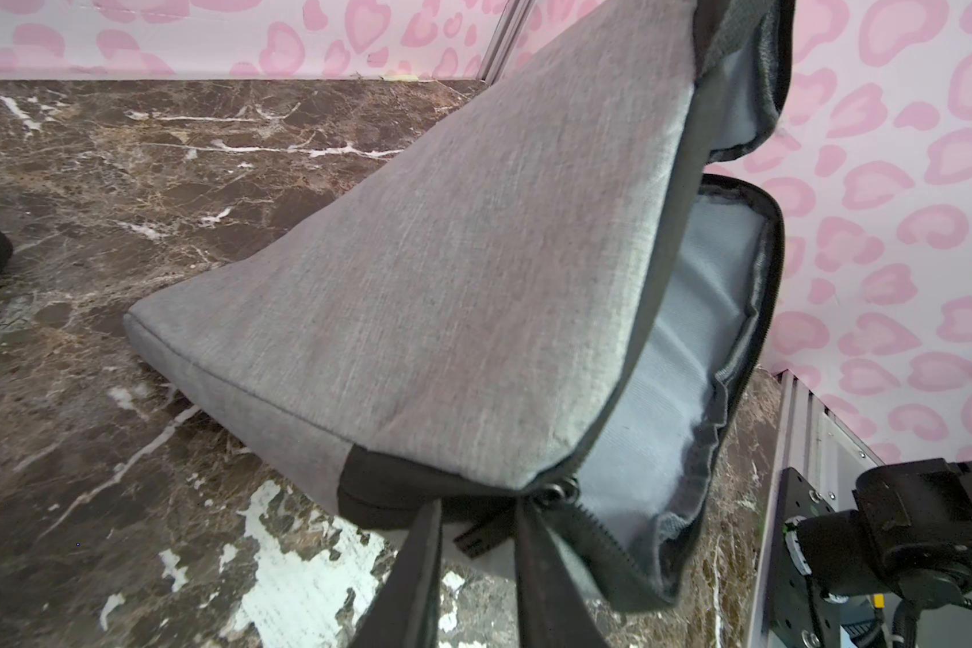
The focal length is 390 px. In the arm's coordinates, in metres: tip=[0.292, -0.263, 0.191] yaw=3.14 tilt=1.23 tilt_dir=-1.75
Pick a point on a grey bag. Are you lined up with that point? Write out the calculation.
Grey bag: pixel (580, 272)
Going straight down, the gripper lands at: (478, 520)
Error right in the picture: about 0.008 m
Error up in the picture: about 0.045 m
Picture right, in the arm's axes = (cos(yaw), sin(yaw)) = (cos(3.14), sin(3.14)) = (-1.000, 0.002)
Picture up, in the arm's axes = (-sin(yaw), cos(yaw)) = (-0.002, -1.000)
Move = error right * picture right + error up * picture up = 0.008 * (-1.000, 0.002) + 0.045 * (-0.002, -1.000) = (-0.008, -0.045) m
Target = tip + move = (0.292, -0.263) + (-0.008, -0.045) = (0.284, -0.308) m
Length of the move = sqrt((-0.008)^2 + (-0.045)^2) = 0.046 m
Lined up (within 0.02 m)? 0.046 >= 0.02, so no
